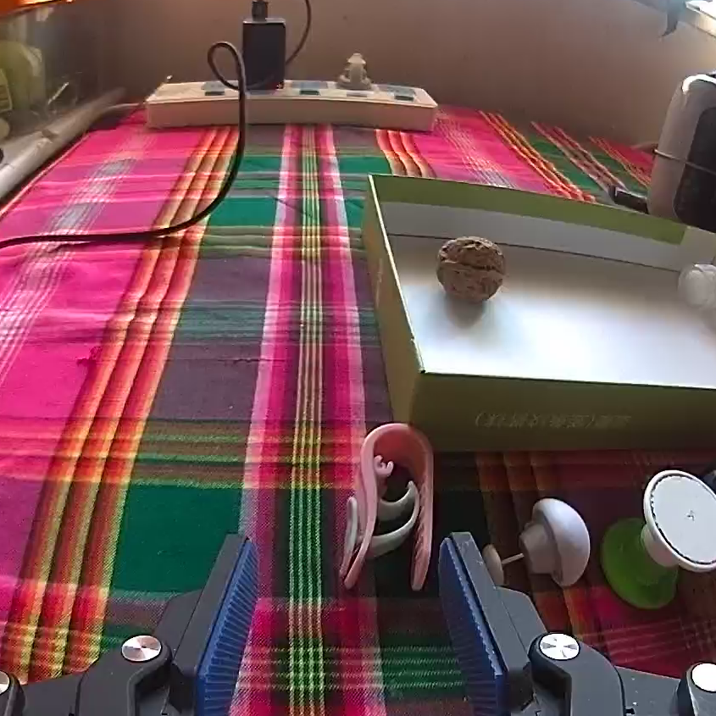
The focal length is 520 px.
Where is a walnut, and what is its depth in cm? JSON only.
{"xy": [471, 264], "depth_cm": 21.2}
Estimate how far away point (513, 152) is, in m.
0.40
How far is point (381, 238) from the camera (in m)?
0.20
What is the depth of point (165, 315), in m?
0.21
